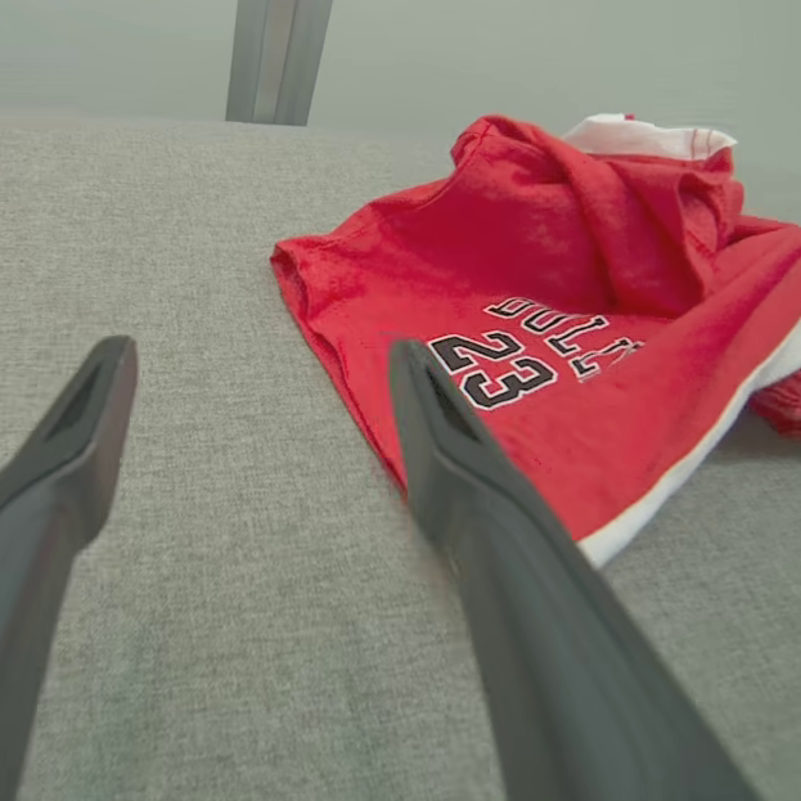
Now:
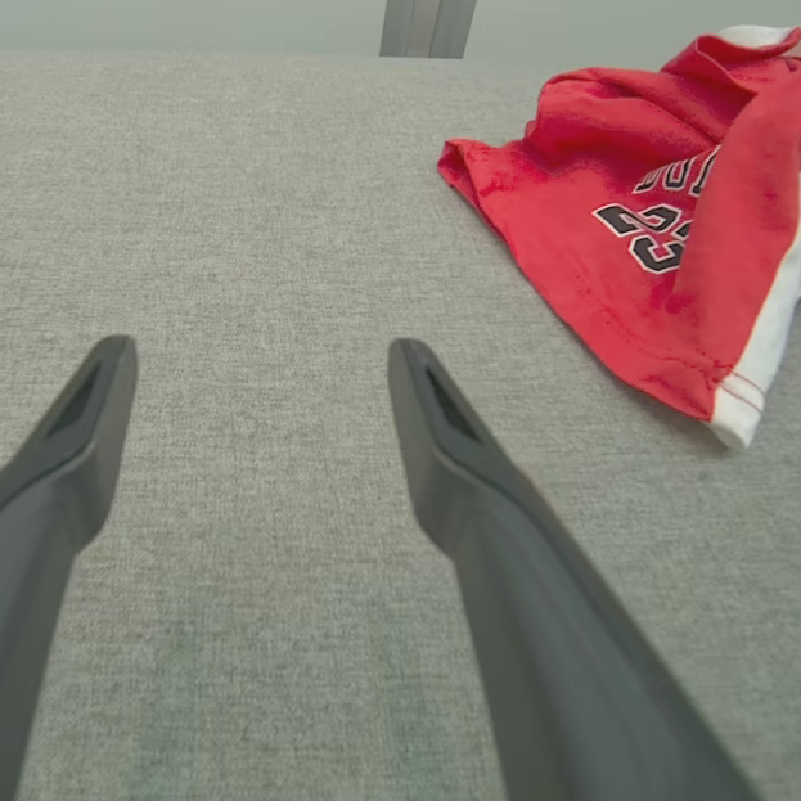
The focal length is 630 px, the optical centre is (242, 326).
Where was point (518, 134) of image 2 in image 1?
[345, 225]
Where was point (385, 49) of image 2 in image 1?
[231, 99]
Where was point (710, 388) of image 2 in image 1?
hidden
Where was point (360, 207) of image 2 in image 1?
[167, 323]
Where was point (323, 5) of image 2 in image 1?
[166, 52]
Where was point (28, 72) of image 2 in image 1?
out of view
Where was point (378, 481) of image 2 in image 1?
[158, 723]
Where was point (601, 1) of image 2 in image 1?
[435, 61]
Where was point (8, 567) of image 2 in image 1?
on the gripper
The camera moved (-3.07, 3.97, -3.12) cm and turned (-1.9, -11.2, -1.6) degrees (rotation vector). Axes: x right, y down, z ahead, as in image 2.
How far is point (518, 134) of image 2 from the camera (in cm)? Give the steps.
In image 1: (345, 225)
Lens distortion: small
With the camera's turn undone = (345, 225) rotated by (1.9, 11.2, 1.6) degrees = (482, 202)
Shift in y = 202 - 134 = 68 px
Pixels from centre = 202 - 326 = -124 px
Depth = (focal length · move down - pixels from centre · move ahead) / shift = (630 · 3.97 - (-124) · (-3.12)) / 68 = (2501.1 - 386.88) / 68 = 2114.22 / 68 = 31.1 cm
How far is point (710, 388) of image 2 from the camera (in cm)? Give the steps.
In image 1: hidden, so can't triangulate
Estimated depth ≈ 17.6 cm
